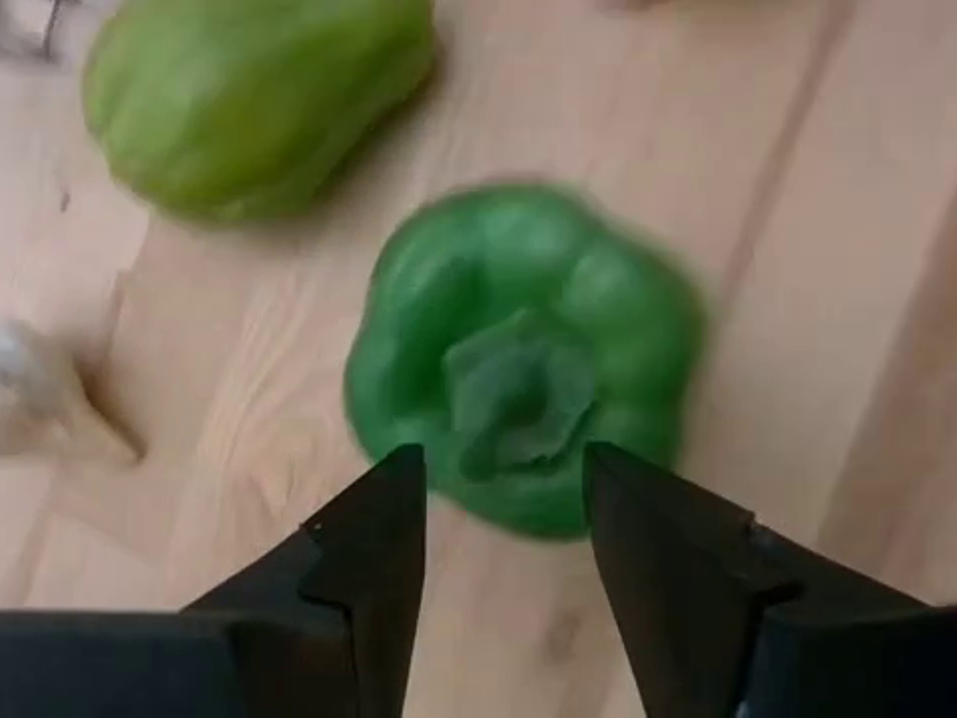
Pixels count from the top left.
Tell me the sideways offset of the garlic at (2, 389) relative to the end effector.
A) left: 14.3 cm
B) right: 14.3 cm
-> A) left: 14.3 cm
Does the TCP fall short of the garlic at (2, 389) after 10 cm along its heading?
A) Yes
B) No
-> B) No
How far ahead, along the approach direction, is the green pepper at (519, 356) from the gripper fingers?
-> 1.8 cm.
